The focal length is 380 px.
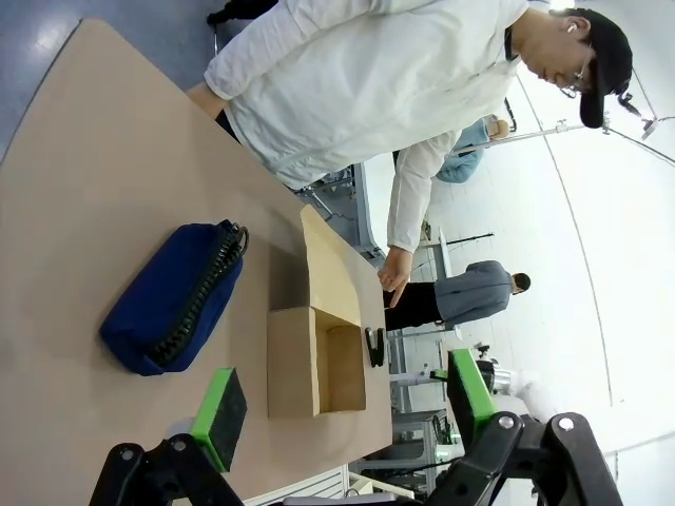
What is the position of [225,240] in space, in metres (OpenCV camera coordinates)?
(-0.129, -0.020, 0.420)

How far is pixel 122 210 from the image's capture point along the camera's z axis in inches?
15.56

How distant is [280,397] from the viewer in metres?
0.593

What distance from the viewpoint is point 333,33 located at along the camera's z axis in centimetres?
57.6

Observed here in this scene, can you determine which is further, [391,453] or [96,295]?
[391,453]

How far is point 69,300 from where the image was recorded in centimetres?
31.0

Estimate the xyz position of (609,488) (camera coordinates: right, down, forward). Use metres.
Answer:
(0.065, 0.056, 0.063)

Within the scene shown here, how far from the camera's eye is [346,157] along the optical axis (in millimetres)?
806

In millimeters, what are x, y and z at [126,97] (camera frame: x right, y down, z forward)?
(-275, -208, 411)

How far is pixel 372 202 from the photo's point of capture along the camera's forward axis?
4.713ft

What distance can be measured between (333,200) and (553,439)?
3144 mm

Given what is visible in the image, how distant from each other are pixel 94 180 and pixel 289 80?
401 millimetres

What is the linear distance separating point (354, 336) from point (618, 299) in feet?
13.806

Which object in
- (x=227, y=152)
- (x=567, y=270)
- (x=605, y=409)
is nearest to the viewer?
(x=227, y=152)

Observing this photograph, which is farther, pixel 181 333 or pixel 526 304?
pixel 526 304

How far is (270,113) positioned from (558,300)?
4236mm

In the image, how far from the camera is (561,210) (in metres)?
4.152

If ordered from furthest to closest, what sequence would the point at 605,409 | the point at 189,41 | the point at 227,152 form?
the point at 605,409, the point at 189,41, the point at 227,152

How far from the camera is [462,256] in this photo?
14.842 feet

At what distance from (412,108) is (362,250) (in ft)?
2.559

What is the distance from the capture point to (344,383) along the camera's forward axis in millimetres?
794

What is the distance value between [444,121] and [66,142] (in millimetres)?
667
